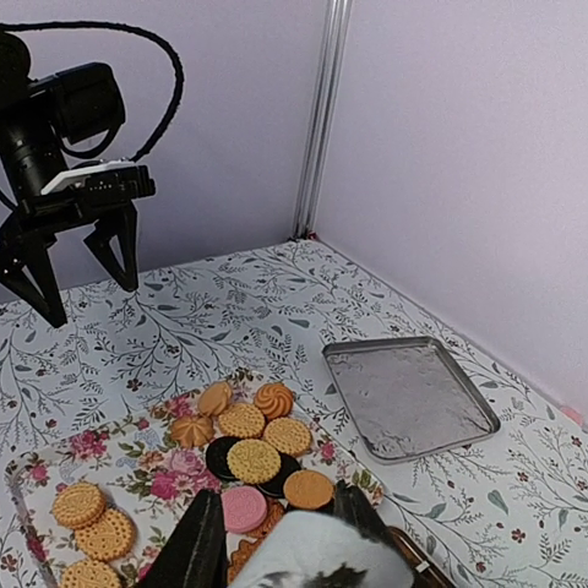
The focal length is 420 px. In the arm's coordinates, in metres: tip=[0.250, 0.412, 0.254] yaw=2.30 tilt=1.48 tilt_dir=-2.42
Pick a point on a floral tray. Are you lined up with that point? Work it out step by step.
Floral tray: at (148, 478)
Going straight down, the gripper lands: below the picture
Offset right in the picture ~ -0.089 m
Offset up in the picture ~ 0.156 m
Picture right, in the arm's axes = (cos(yaw), sin(yaw)) = (cos(2.30), sin(2.30)) = (-0.666, 0.746)
Picture up, in the arm's axes = (-sin(yaw), cos(yaw)) = (-0.746, -0.666)
Move = offset right * picture right + offset up * picture up = -0.089 * (-0.666, 0.746) + 0.156 * (-0.746, -0.666) = (-0.057, -0.170) m
New position = tip + move = (0.250, 0.412) + (-0.057, -0.170) = (0.193, 0.242) m
Length of the move = sqrt((-0.057)**2 + (-0.170)**2) = 0.179 m
Lined up (within 0.02 m)? 0.179 >= 0.02, so no
